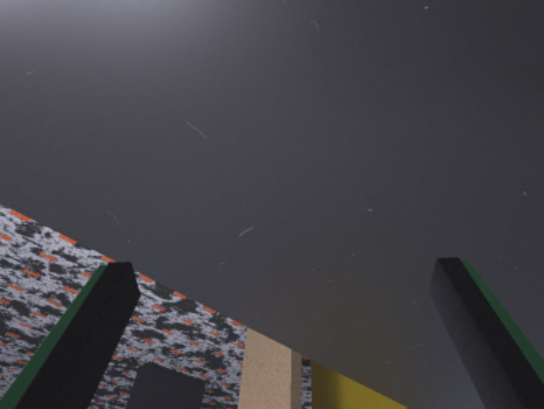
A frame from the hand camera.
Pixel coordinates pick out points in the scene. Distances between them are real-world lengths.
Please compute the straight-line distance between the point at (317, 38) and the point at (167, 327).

~2.08 meters

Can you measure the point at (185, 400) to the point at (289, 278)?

~2.44 meters

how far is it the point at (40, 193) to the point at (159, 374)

~2.40 meters

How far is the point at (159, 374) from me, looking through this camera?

~2.39 meters

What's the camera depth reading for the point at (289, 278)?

~0.41 meters

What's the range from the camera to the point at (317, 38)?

~0.21 meters

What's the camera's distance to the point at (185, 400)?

~2.44 meters

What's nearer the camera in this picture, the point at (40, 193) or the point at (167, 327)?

the point at (40, 193)

